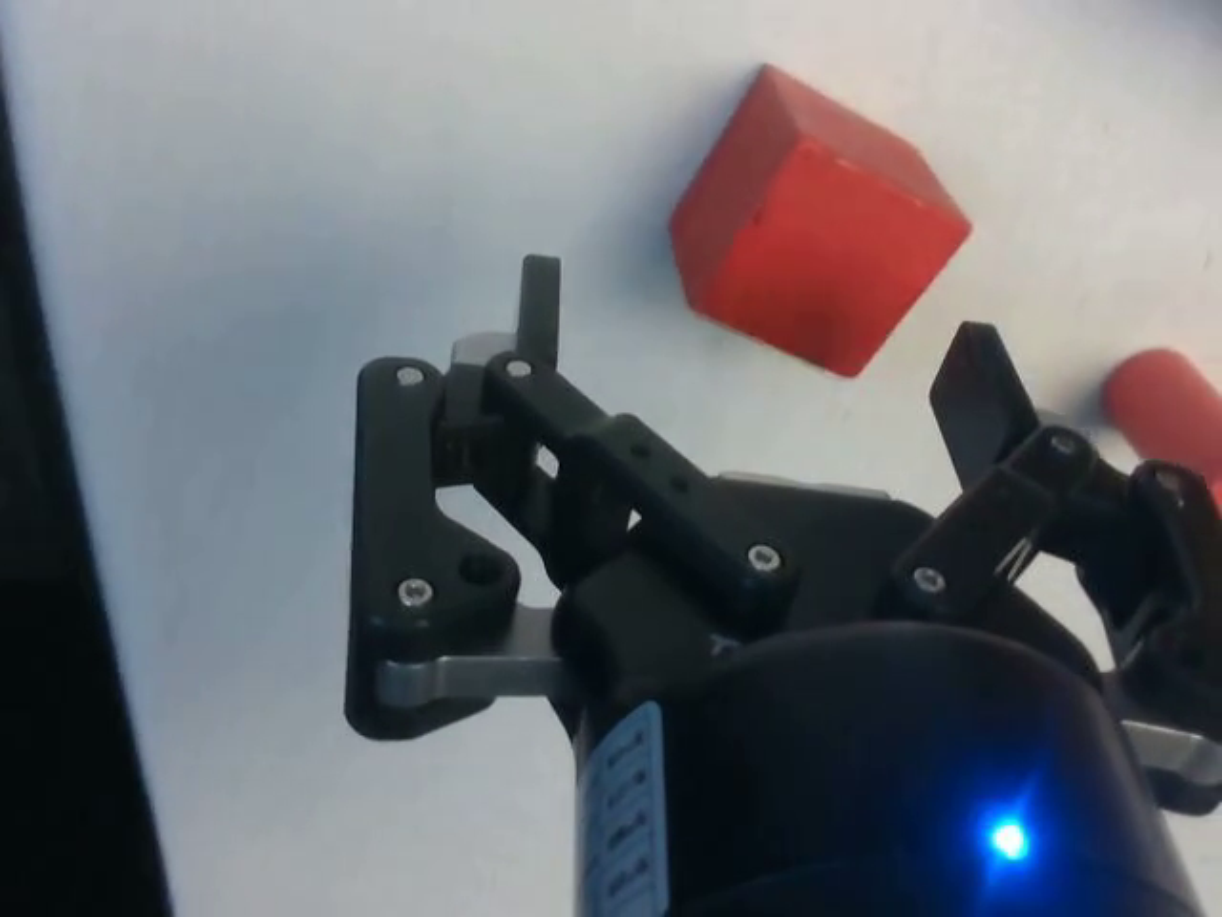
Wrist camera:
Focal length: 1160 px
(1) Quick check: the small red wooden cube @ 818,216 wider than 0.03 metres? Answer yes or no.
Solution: yes
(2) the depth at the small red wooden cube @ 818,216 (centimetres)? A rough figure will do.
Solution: That's 27 centimetres.
